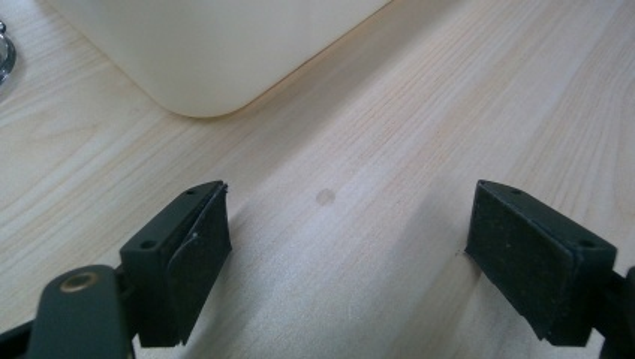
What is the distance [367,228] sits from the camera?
10.6cm

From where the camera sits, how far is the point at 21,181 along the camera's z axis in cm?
11.2

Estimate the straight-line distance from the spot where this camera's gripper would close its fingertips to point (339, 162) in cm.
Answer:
1.5

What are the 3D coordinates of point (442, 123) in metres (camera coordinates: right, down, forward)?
(0.049, -0.022, 0.128)

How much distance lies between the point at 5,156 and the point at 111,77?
0.156 feet

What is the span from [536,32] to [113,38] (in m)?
0.181

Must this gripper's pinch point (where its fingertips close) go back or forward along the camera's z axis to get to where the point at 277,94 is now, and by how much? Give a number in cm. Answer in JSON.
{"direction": "forward", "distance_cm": 1.9}

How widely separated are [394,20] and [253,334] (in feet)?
0.490

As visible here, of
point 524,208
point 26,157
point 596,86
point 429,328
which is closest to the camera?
point 524,208

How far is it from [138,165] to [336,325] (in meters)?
0.087

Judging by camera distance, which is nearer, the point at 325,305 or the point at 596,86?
the point at 325,305

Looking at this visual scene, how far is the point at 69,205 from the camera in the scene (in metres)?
0.108

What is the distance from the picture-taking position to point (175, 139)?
0.398ft

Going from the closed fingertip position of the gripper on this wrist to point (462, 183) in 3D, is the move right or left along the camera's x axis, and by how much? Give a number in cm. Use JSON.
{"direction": "right", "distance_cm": 4.1}

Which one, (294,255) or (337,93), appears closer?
(294,255)

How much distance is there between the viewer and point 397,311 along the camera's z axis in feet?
0.307

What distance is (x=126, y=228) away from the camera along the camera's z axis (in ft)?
0.343

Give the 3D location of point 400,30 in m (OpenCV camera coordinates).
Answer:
(0.039, -0.071, 0.154)

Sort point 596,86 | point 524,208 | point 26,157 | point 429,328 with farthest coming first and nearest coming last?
1. point 596,86
2. point 26,157
3. point 429,328
4. point 524,208

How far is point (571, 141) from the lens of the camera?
0.409 ft

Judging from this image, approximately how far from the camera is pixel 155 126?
4.89 inches

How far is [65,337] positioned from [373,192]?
0.290 feet

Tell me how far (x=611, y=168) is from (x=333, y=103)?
0.349 ft

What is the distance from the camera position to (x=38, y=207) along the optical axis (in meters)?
0.107

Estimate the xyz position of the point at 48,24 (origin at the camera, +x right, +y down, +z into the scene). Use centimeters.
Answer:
(-12.6, -7.3, 15.2)

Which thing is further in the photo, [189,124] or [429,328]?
[189,124]

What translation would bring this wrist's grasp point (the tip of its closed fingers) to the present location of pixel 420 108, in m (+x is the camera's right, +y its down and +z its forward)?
(0.032, -0.036, 0.017)
